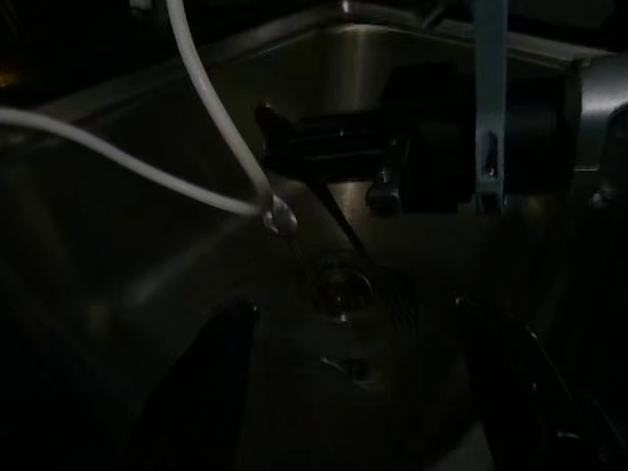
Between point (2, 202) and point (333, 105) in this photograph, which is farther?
point (333, 105)

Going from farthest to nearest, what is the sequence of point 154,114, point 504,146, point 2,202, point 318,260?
point 318,260 → point 154,114 → point 2,202 → point 504,146

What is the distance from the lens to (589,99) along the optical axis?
0.15 m

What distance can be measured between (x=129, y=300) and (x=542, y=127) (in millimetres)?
378

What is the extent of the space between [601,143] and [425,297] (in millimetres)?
341

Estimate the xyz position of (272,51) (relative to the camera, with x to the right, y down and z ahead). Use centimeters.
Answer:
(-4.6, -20.2, 46.6)

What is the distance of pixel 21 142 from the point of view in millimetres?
318

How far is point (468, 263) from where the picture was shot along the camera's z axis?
483 millimetres

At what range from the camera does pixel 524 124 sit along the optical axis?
0.16 metres

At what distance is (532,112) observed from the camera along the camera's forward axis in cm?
16.2

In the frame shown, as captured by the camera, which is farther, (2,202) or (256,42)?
(256,42)

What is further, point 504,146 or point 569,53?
point 569,53

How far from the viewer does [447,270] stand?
1.605 feet

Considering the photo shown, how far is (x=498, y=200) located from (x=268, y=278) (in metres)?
0.34

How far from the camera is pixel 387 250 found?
517 millimetres

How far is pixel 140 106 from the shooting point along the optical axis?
0.38 metres

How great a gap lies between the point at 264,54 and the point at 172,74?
11.1cm

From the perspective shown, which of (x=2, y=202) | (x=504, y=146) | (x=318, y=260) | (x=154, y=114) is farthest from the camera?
(x=318, y=260)

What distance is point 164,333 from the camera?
0.41 metres

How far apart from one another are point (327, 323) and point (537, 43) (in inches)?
15.29

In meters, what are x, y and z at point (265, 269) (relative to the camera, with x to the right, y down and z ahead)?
(-0.055, 0.039, 0.485)

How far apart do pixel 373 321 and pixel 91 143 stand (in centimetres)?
31.5

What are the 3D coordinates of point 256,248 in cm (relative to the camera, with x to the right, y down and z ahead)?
(-6.7, 1.5, 49.4)
